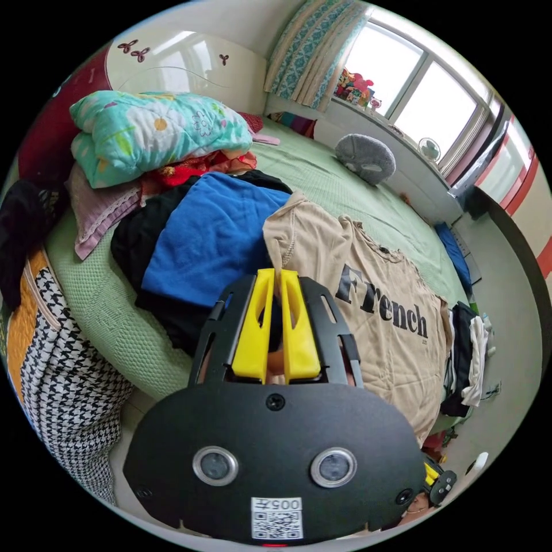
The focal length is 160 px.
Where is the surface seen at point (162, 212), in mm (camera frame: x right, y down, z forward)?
(-179, -103, 199)

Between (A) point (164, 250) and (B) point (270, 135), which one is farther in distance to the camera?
(B) point (270, 135)

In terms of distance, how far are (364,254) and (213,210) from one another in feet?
1.188

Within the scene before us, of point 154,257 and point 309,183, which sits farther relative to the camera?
point 309,183

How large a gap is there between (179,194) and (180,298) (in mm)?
185

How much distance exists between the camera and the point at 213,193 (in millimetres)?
243

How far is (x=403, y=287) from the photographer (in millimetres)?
391

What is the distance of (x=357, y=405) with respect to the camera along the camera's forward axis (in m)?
0.044

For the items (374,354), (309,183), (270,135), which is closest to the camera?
(374,354)

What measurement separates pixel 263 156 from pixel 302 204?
459 mm

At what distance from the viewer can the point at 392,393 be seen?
0.230m

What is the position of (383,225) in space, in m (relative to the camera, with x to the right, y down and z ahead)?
(0.425, -0.220, 0.552)

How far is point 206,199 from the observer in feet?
0.745

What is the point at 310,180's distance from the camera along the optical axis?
533 millimetres

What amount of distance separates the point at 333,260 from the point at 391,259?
0.922 ft

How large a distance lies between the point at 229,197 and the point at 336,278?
232mm

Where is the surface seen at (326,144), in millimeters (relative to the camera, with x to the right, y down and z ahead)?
(407, -1146, 1046)

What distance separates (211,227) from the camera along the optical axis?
0.218 metres

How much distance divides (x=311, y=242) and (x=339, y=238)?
0.326 feet

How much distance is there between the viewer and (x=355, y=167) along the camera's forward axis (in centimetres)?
84.5

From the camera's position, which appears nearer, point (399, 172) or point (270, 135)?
point (270, 135)

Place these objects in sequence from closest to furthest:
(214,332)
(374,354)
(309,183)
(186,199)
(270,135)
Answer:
1. (214,332)
2. (186,199)
3. (374,354)
4. (309,183)
5. (270,135)

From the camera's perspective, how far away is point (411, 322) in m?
0.338
